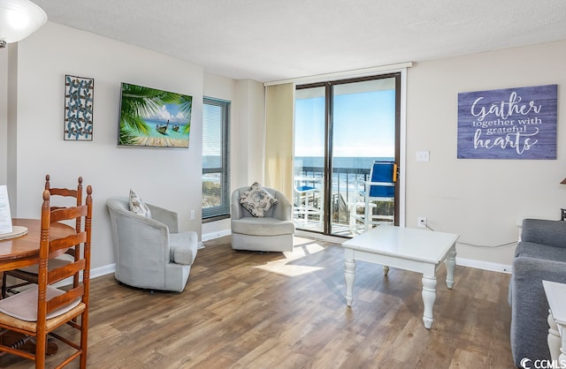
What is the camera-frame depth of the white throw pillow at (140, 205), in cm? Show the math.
Opposite edges: (129, 192), (151, 218)
Actual span across the line of sight ≈ 32.9 cm
Span in the image = √((151 - 129)² + (218 - 192)²) = 34 px
Focal length ≈ 350 px
Distance from the camera = focal length × actual span / span in the image = 350 × 32.9 / 34 = 338.7 cm
